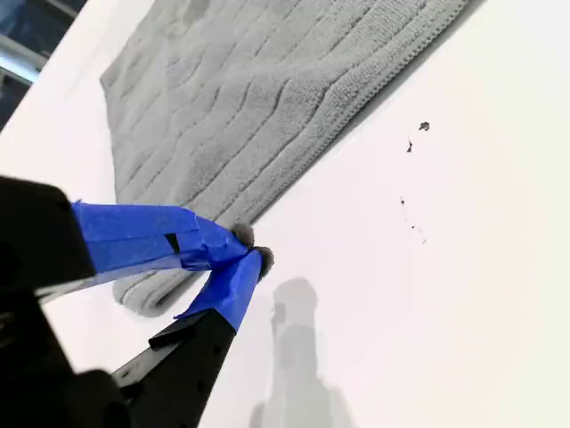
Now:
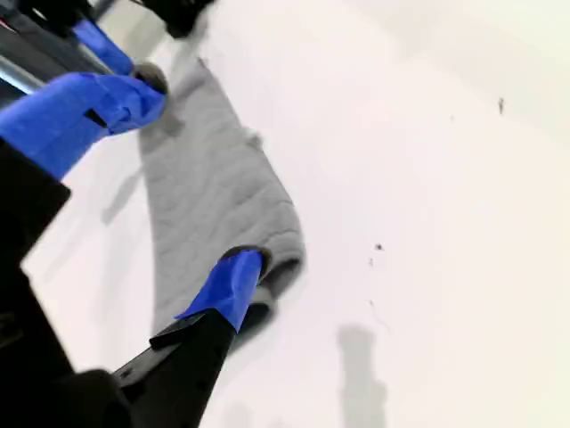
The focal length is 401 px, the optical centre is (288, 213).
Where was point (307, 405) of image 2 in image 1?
[299, 312]
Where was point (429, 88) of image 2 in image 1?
out of view
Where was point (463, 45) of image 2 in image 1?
out of view
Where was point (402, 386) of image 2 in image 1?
[425, 303]
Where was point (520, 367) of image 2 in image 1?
out of view
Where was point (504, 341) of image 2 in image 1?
out of view
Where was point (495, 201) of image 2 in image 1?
out of view
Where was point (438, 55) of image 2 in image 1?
out of view
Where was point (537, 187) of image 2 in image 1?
out of view
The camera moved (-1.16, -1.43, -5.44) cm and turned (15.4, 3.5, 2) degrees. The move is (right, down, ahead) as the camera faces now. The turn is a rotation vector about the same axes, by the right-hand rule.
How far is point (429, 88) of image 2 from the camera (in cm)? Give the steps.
Same point in image 1: out of view, so can't triangulate
Estimated depth ≈ 20.6 cm
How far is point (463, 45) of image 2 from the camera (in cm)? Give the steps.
Same point in image 1: out of view, so can't triangulate
Estimated depth ≈ 20.1 cm
